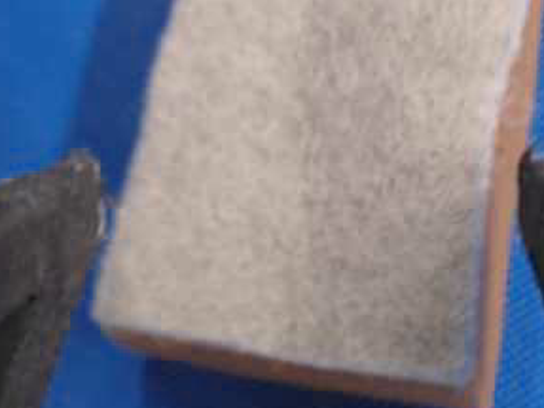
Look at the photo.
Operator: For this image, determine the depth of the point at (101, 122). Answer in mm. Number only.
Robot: 199
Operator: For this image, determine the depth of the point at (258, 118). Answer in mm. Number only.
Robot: 159
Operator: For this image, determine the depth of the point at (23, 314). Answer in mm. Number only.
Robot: 144
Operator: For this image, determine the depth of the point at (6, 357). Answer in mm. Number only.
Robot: 140
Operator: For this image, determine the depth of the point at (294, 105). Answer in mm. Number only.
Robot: 158
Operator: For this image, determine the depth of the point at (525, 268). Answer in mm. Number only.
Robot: 184
